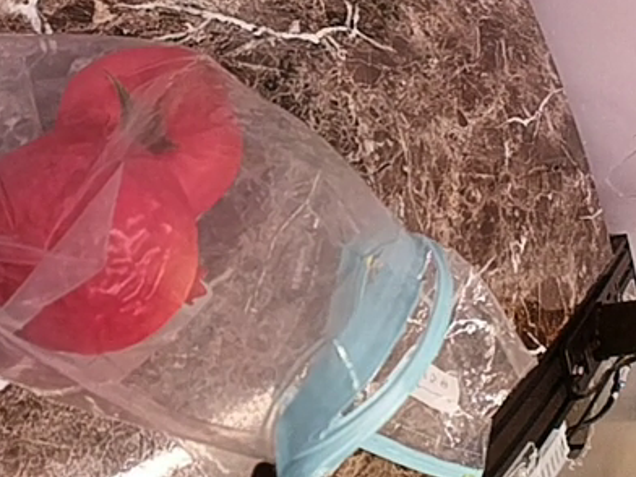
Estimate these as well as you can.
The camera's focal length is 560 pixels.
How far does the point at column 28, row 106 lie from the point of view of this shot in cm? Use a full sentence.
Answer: Looking through the camera, the point at column 28, row 106 is about 22.8 cm away.
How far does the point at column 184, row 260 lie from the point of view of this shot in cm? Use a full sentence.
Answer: Looking through the camera, the point at column 184, row 260 is about 17.6 cm away.
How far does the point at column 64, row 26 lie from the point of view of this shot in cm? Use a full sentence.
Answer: Looking through the camera, the point at column 64, row 26 is about 24.5 cm away.
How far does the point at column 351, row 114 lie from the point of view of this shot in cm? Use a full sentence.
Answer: Looking through the camera, the point at column 351, row 114 is about 37.4 cm away.
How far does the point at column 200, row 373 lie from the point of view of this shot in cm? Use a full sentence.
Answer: Looking through the camera, the point at column 200, row 373 is about 25.9 cm away.
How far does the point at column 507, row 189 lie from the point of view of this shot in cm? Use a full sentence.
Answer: Looking through the camera, the point at column 507, row 189 is about 50.7 cm away.
